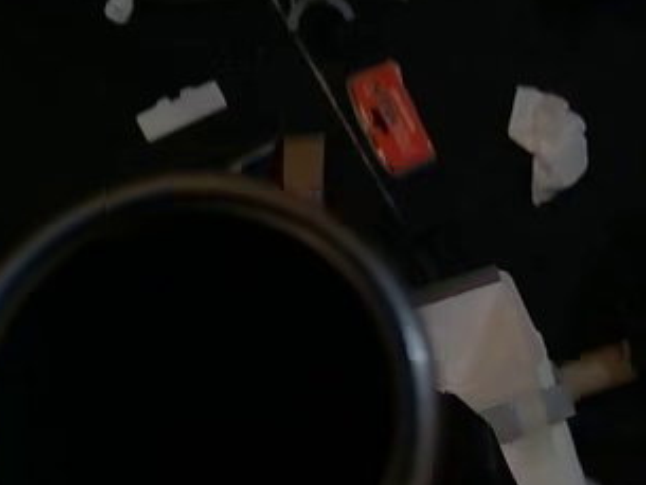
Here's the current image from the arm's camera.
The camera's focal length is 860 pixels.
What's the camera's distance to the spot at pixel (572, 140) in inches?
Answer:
roughly 25.7 inches
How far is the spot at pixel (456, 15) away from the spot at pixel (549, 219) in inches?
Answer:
roughly 7.0 inches
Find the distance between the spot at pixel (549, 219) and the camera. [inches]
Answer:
roughly 25.5 inches
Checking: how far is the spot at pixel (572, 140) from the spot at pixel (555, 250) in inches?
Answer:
roughly 3.4 inches
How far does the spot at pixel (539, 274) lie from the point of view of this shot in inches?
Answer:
roughly 25.1 inches
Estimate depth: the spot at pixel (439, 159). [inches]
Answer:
roughly 26.0 inches
